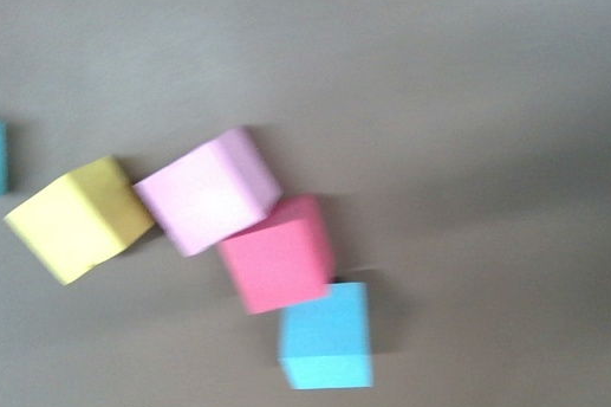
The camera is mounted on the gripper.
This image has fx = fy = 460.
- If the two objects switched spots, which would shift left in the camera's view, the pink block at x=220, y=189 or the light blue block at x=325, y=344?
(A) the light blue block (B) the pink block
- A
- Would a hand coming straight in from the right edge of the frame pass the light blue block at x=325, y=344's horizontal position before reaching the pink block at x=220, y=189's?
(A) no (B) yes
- B
